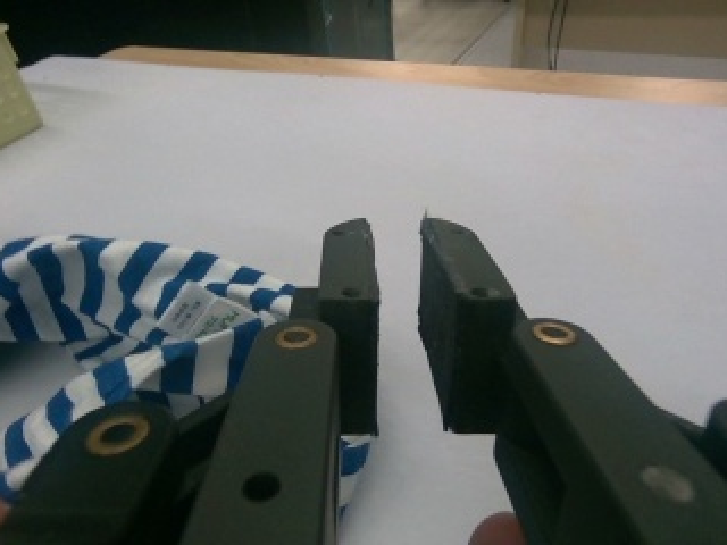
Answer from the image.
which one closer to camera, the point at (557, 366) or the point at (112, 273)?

The point at (557, 366) is nearer the lens.

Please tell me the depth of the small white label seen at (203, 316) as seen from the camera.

Close to 18 cm.

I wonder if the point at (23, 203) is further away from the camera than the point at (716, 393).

Yes.

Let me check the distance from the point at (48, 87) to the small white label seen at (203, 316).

Looks like 50 cm.

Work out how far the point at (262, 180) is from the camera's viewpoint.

34 cm, roughly.

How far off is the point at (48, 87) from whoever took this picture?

Looks like 53 cm.

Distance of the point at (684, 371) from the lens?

Roughly 19 cm.

